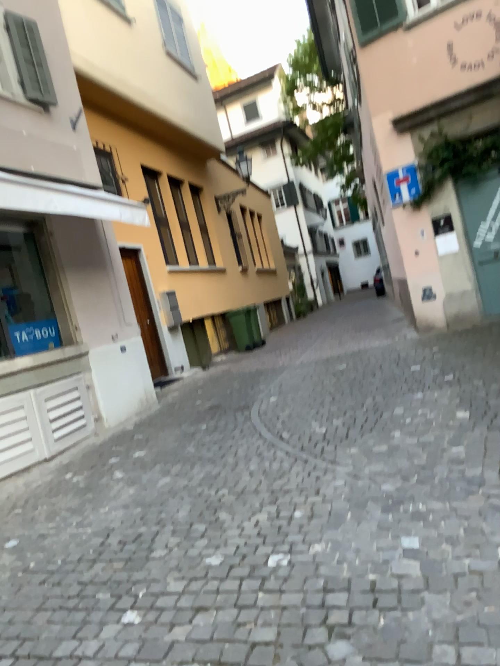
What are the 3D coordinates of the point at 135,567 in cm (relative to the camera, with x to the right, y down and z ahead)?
(-60, 129, 293)

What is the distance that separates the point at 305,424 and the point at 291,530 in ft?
5.98

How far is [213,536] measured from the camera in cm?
309

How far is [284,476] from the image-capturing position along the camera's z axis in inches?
152

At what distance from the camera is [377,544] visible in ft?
8.82

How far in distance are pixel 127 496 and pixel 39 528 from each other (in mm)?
611

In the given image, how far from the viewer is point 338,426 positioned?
4.61 metres

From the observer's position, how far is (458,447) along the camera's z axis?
357 centimetres

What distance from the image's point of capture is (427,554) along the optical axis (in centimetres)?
252

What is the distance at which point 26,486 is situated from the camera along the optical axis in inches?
186

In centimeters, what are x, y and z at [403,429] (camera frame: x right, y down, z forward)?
(118, 79, 419)

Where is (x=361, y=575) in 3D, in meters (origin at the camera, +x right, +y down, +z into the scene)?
(0.51, 1.11, 2.46)

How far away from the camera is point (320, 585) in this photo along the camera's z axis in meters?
2.43

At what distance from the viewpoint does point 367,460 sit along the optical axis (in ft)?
12.5

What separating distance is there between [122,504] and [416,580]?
218 centimetres

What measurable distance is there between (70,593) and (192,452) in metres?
1.90
